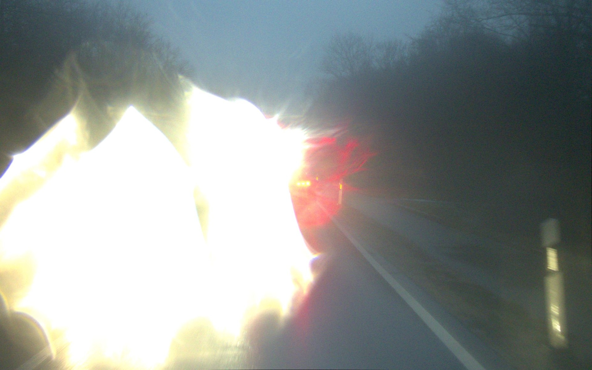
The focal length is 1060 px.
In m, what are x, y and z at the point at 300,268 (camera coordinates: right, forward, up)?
(0.15, 23.71, -1.95)

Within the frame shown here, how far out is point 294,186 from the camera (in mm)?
23692

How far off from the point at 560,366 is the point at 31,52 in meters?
34.2

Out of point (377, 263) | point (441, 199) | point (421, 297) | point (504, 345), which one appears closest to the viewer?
point (504, 345)

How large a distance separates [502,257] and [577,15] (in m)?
26.7

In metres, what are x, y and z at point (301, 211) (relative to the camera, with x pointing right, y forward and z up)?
(0.16, 23.76, -0.67)

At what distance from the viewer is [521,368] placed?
843 cm

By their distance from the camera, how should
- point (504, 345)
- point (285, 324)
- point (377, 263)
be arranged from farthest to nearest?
point (285, 324) > point (377, 263) > point (504, 345)

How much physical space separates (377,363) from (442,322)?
217 cm

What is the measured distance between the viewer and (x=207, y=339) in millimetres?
9285

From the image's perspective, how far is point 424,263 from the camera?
705 inches

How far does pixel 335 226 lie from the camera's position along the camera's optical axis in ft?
77.7

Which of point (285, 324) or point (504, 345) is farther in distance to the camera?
point (285, 324)

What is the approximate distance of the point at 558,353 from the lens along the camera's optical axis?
875cm

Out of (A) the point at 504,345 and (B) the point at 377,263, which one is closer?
(A) the point at 504,345

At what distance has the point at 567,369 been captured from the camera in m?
8.50

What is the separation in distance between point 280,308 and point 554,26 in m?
15.2

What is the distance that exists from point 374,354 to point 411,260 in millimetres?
9612

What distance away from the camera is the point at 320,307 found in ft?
77.0

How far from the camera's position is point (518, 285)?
8.80 m

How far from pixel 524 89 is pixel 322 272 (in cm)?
2555

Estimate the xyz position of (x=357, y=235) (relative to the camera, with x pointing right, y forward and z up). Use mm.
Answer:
(1401, 23360, -1196)
